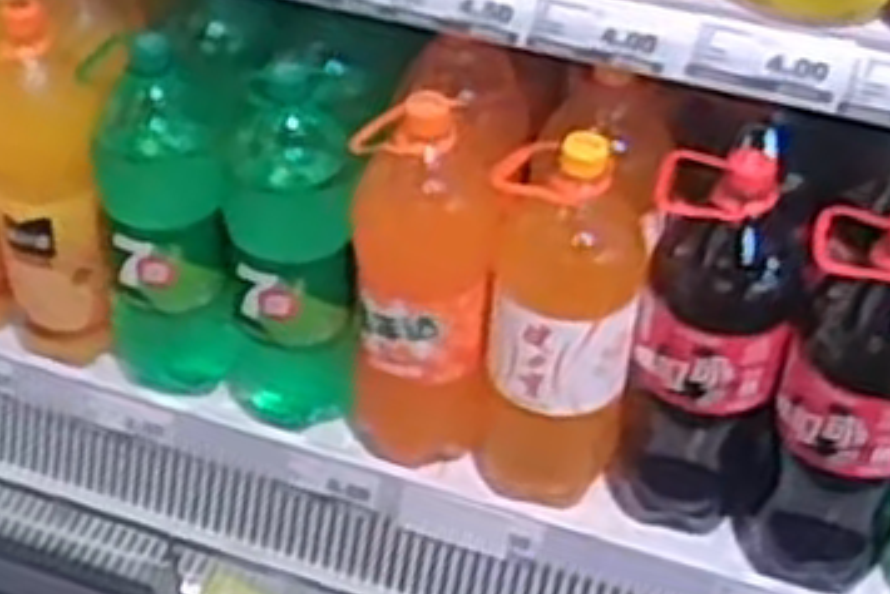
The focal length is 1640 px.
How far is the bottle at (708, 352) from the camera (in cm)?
115.6
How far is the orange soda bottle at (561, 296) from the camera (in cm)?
119.5
